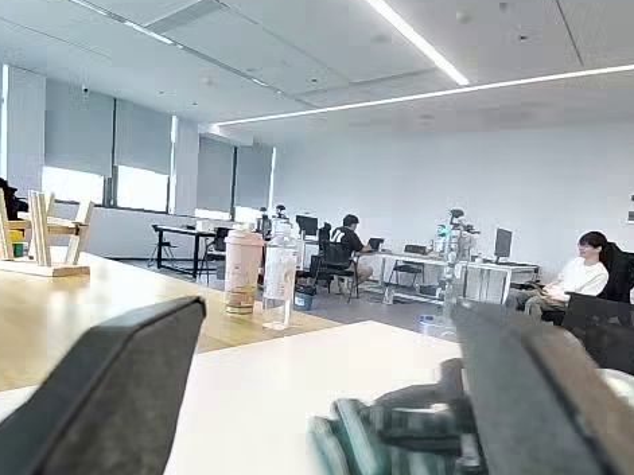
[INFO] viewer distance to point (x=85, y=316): 0.640 metres
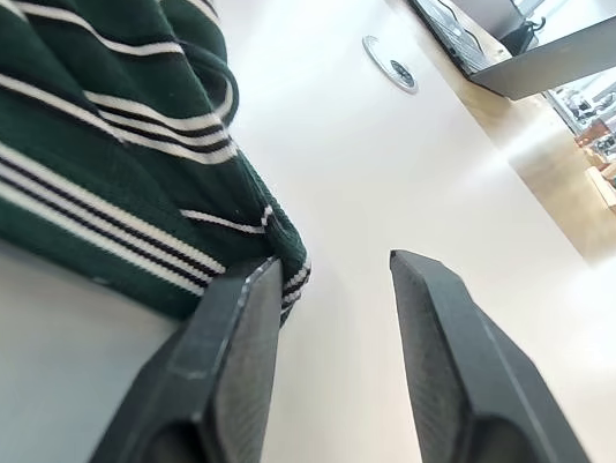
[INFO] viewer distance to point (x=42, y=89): 0.078 metres
